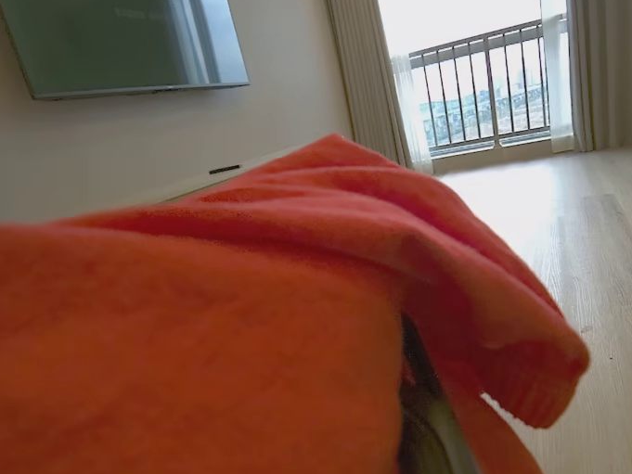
Where along the depth axis is the point at column 199, row 86, counting from the camera, in metres?

2.20

Where along the depth axis is the point at column 144, row 99, counting from the camera, in metres?

2.03

Where along the depth axis is the point at column 477, row 18, counting from the camera, in metres?

3.28

Where along the depth axis is the point at column 567, row 108, counting from the camera, in metres?

3.16

Where along the depth axis is the point at column 493, row 75, counting from the camera, in metres?

3.37

Where along the depth axis is the point at column 115, row 121, counting from the camera, in metres?

1.90

Let me know the depth of the point at column 199, row 39. Give it in metres.

2.25

Based on this photo, what's the distance between the point at column 199, row 39 and the point at column 567, row 108, in metres?

2.52

